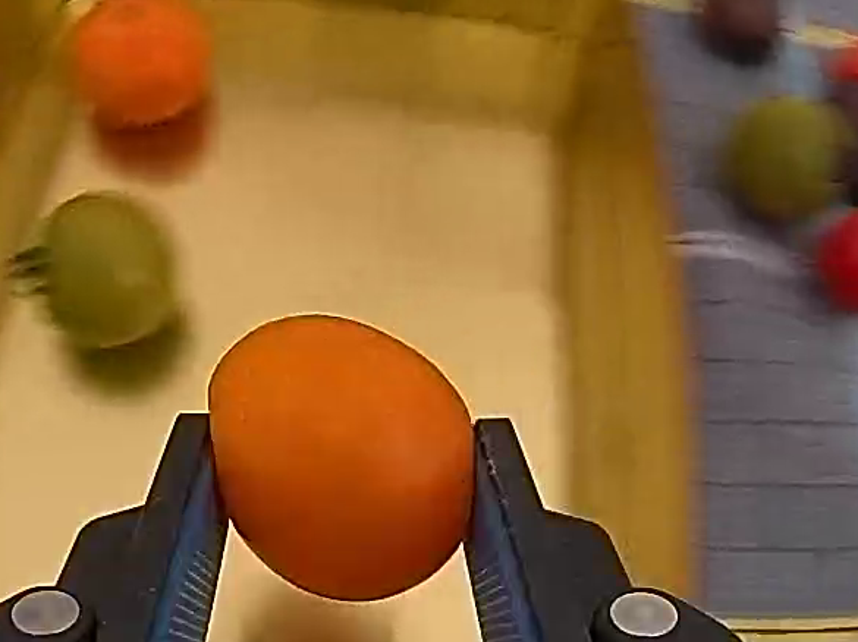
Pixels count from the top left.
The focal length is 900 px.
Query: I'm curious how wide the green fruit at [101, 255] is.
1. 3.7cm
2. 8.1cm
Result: 1
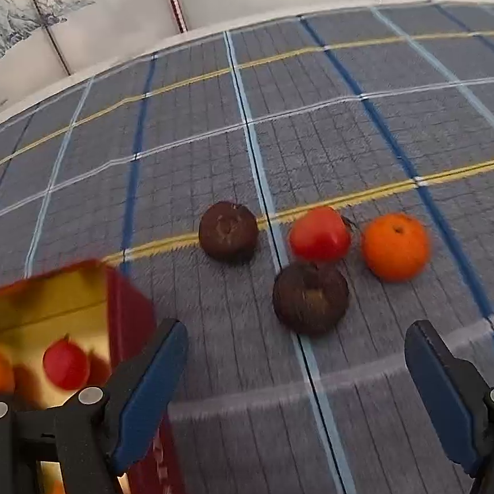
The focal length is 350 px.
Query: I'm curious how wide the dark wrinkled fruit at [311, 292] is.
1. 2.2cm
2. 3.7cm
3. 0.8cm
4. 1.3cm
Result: 2
